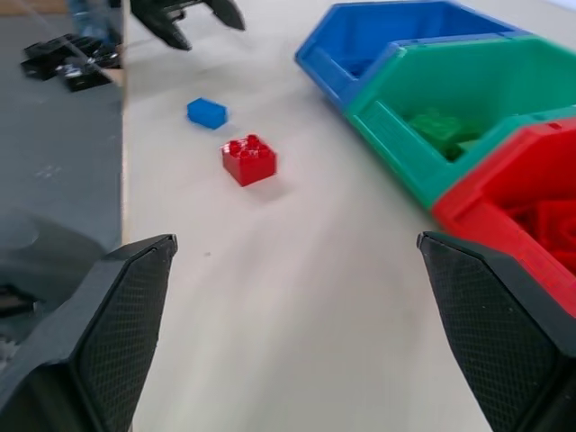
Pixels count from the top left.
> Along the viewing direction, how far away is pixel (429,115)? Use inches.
approx. 10.7 inches
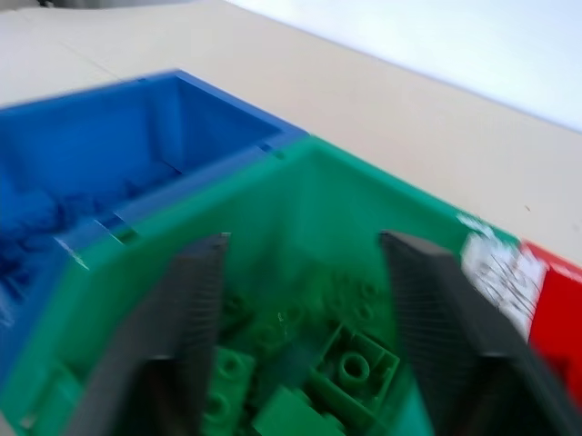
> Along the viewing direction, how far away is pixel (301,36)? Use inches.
approx. 24.9 inches
